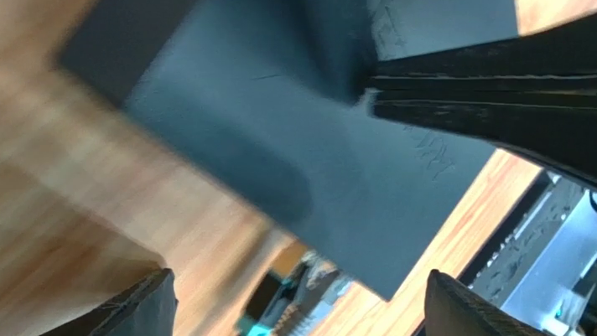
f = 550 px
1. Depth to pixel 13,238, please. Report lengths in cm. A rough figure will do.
Close to 11 cm.
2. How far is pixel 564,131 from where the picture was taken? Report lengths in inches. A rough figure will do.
Pixel 564,131 sits about 4 in away.
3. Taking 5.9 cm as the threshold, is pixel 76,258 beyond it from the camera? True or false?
true
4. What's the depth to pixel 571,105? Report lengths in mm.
About 92 mm.
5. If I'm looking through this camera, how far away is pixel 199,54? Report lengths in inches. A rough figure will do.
Somewhere near 4 in.
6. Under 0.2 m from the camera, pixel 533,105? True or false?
true
